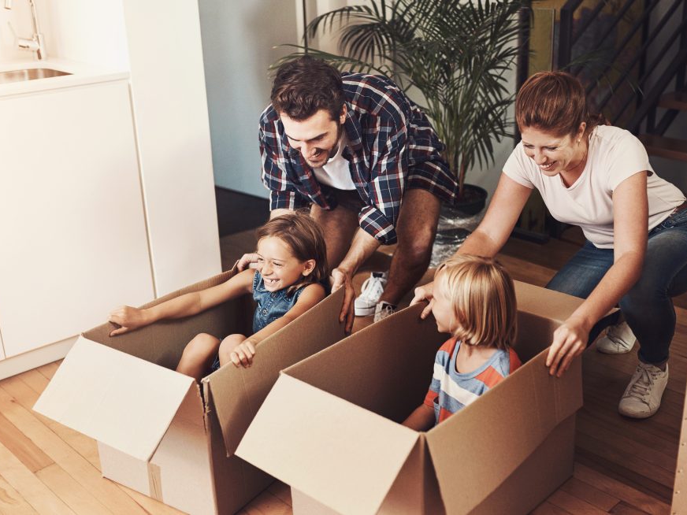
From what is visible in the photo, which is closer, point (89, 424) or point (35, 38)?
point (89, 424)

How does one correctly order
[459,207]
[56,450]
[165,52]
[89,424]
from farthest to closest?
[459,207] > [165,52] > [56,450] > [89,424]

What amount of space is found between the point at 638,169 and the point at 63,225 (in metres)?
1.66

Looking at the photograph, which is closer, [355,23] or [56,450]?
[56,450]

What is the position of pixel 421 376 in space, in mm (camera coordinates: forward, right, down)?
(1965, 192, 295)

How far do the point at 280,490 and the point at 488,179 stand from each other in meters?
2.14

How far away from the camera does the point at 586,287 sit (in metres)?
2.07

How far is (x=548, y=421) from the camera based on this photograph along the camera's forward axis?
1.59 meters

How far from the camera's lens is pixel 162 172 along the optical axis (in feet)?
8.62

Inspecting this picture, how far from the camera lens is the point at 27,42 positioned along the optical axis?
277 cm

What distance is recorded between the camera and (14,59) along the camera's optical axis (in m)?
2.83

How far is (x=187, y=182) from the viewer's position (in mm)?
2694

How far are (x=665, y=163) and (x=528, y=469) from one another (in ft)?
9.53

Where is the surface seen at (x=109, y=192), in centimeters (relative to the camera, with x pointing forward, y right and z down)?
(253, -74, -21)

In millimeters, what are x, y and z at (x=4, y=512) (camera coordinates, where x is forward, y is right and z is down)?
(1856, -784, 589)

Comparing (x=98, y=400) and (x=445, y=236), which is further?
(x=445, y=236)

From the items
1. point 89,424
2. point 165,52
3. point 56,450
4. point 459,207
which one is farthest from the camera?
point 459,207

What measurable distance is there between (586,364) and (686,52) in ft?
6.72

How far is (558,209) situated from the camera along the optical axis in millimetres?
2072

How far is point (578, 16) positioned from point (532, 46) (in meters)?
0.30

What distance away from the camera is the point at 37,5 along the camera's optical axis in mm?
2784

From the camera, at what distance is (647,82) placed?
396 centimetres

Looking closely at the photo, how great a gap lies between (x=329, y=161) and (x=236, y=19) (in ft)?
5.54
